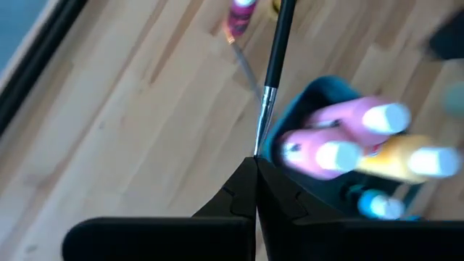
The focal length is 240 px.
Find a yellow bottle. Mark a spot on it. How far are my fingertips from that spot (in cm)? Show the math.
Where the fingertips would meet: at (255, 173), depth: about 11.0 cm
Yellow bottle: at (408, 160), depth: about 23.5 cm
Forward = object depth - fingertip depth = 23.5 - 11.0 = 12.5 cm
Right of the fingertips: about 16.7 cm
Down from the fingertips: about 1.0 cm
Straight-line distance = sqrt(forward^2 + right^2 + down^2) = sqrt(12.5^2 + 16.7^2 + 1.0^2) = 20.9 cm
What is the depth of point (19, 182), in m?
0.33
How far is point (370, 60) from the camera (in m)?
0.38
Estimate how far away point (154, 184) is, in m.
0.35
